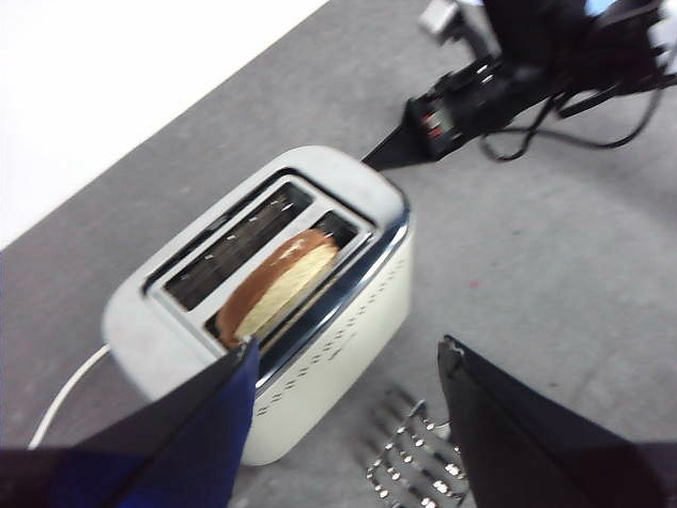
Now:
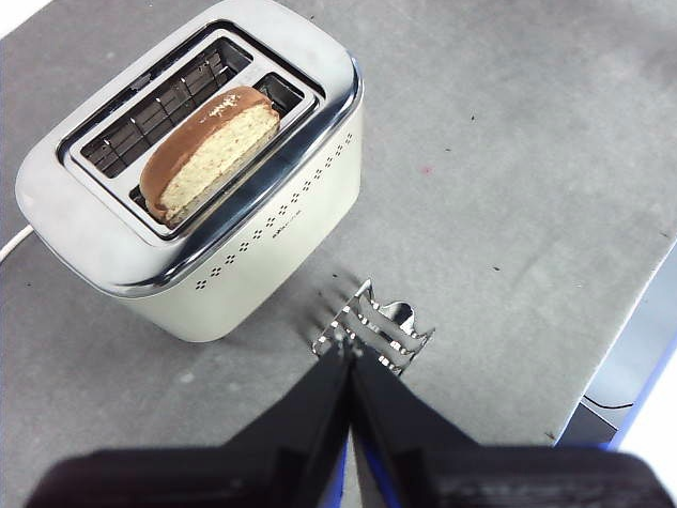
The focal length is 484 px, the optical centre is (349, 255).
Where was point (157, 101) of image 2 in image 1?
[230, 238]
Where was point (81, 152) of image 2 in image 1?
[163, 286]
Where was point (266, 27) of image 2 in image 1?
[325, 171]
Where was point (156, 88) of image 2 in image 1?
[230, 229]
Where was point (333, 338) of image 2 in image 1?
[388, 462]
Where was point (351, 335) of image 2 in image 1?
[406, 458]
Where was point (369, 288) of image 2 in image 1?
[422, 407]
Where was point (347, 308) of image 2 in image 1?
[401, 429]
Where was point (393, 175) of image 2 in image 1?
[441, 290]
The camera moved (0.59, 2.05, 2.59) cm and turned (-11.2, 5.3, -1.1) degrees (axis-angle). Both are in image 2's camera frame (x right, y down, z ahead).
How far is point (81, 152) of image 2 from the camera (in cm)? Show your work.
In image 1: (163, 286)
Lens distortion: small
Without the rotation = (163, 286) rotated by (11.2, -5.3, 1.1) degrees = (108, 186)
Parallax in y = 186 − 152 = 34 px
Pixels from centre = 186 − 255 = -69 px
Depth = (focal length × move down − pixels from centre × move ahead) / parallax = (484 × 2.05 − (-69) × 2.59) / 34 = (992.2 − (-178.71)) / 34 = 1170.91 / 34 = 34.4 cm
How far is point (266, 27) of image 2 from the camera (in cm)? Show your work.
In image 1: (325, 171)
Lens distortion: small
Without the rotation = (325, 171) rotated by (11.2, -5.3, 1.1) degrees = (280, 66)
Parallax in y = 66 − 27 = 39 px
Pixels from centre = 66 − 255 = -189 px
Depth = (focal length × move down − pixels from centre × move ahead) / parallax = (484 × 2.05 − (-189) × 2.59) / 39 = (992.2 − (-489.51)) / 39 = 1481.71 / 39 = 38.0 cm
